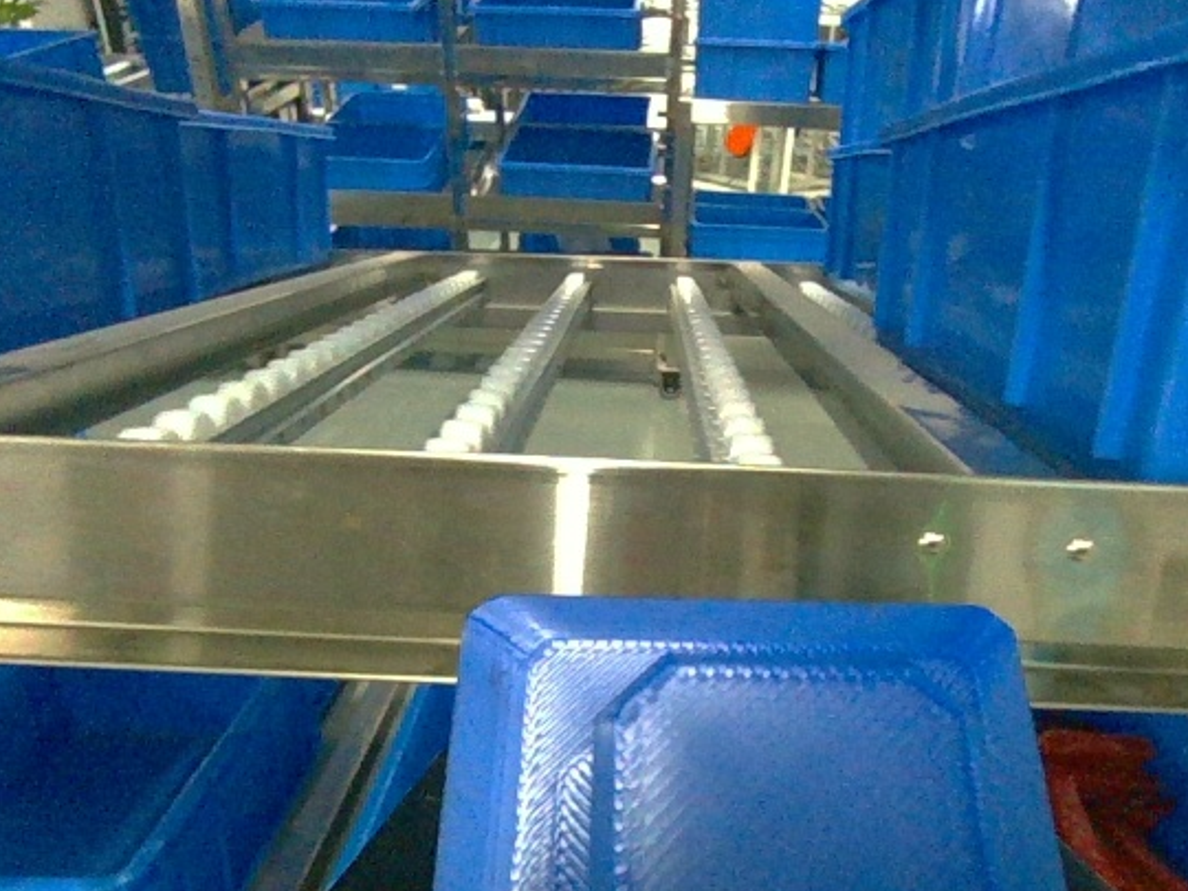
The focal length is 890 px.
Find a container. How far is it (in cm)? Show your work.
Location: (645, 733)
Opposite edges: (443, 825), (1050, 825)
Span in pixels = 1050 − 443 = 607 px
True span ≈ 4.3 cm
Depth = focal length × true span / span in pixels = 890 × 4.3 / 607 = 6.3 cm
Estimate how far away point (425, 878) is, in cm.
6.6
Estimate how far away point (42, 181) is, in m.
0.574
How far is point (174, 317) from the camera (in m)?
0.604
